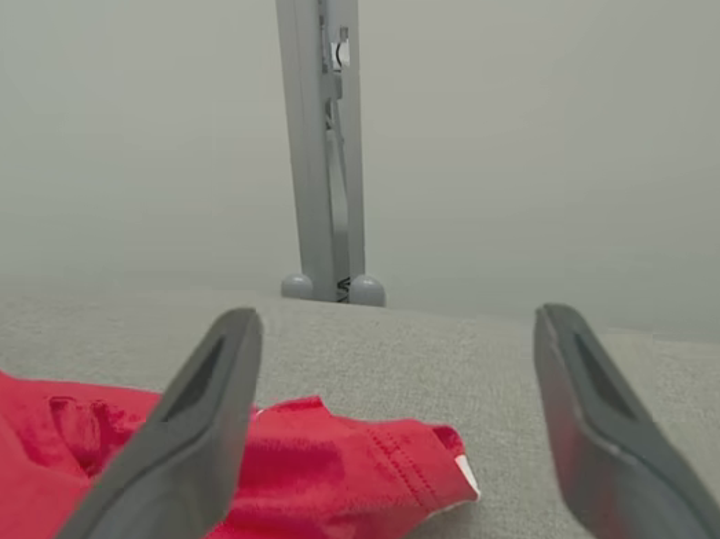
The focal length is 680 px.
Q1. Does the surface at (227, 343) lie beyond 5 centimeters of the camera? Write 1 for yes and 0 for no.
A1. 1

